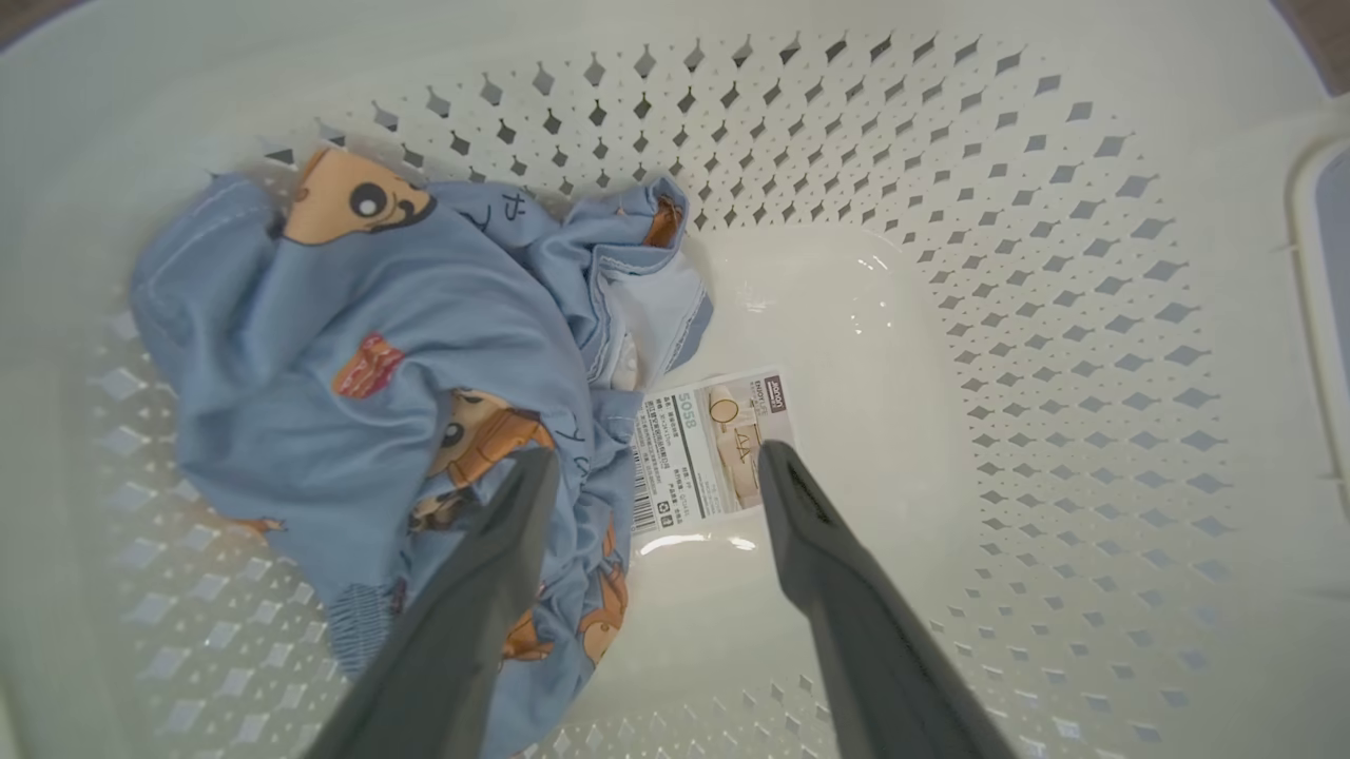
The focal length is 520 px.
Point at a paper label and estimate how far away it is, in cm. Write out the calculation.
Pixel: (711, 442)
Opposite edges: (693, 384), (721, 515)
Span in the image = √((721 − 693)² + (515 − 384)²) = 134 px
Actual span ≈ 5.4 cm
Depth = focal length × actual span ÷ span in the image = 520 × 5.4 ÷ 134 = 21.0 cm
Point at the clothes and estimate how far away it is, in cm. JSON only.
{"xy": [349, 348], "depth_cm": 12.7}
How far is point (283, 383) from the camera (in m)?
0.125
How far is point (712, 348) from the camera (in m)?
0.212
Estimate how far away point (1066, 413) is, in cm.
17.2
